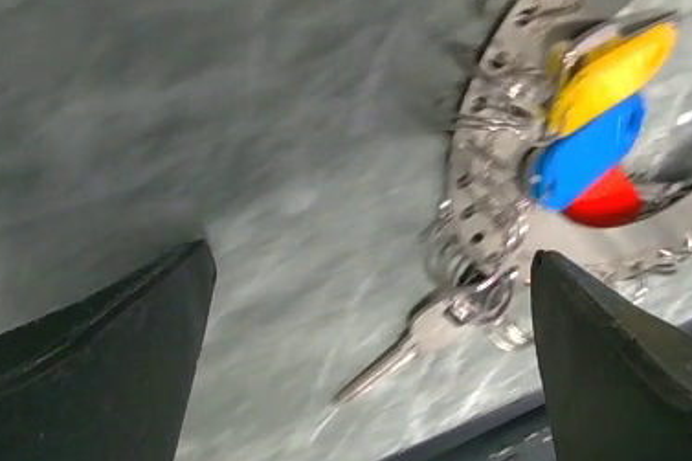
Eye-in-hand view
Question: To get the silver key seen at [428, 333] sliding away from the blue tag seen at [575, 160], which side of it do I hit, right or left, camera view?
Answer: Right.

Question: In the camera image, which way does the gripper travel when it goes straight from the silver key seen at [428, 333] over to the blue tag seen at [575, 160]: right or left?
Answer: Right.

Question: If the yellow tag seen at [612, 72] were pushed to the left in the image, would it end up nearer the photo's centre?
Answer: Yes.

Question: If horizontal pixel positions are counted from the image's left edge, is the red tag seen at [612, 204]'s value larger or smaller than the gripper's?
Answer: Larger.

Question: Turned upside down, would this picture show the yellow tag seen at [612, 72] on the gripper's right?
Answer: No.

